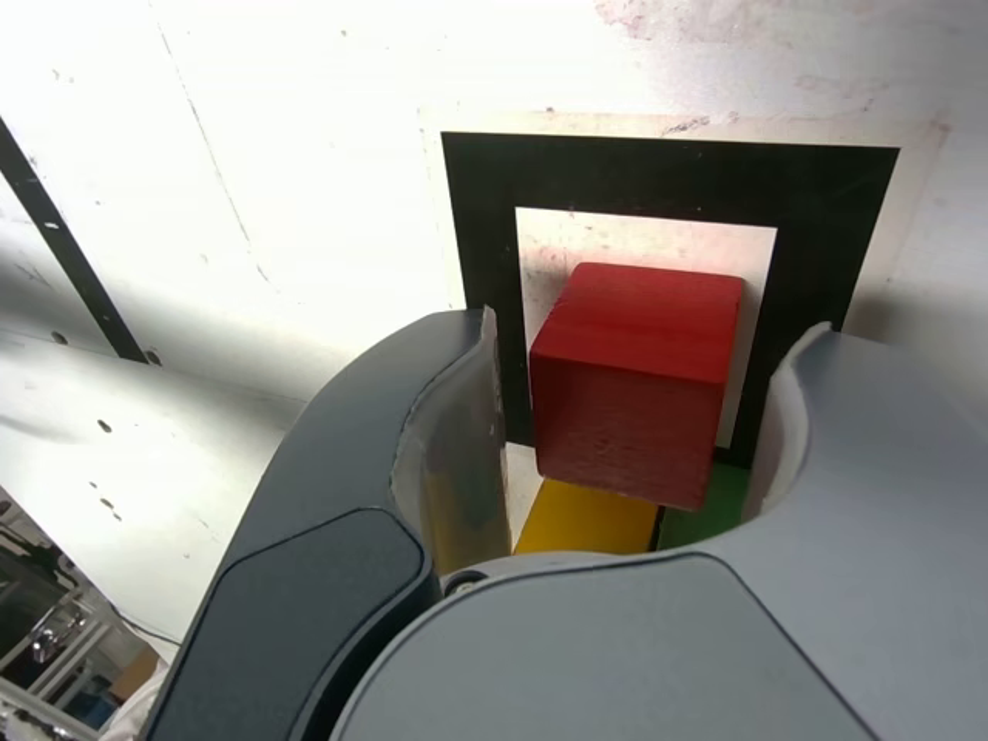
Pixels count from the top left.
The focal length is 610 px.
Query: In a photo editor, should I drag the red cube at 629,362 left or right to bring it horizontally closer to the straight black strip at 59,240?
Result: Left.
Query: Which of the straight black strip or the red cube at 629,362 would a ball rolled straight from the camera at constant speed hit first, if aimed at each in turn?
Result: The red cube.
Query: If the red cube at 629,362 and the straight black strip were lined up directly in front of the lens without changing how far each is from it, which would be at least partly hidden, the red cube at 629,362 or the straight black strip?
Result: The straight black strip.
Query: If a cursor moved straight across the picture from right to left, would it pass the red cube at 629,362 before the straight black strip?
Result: Yes.
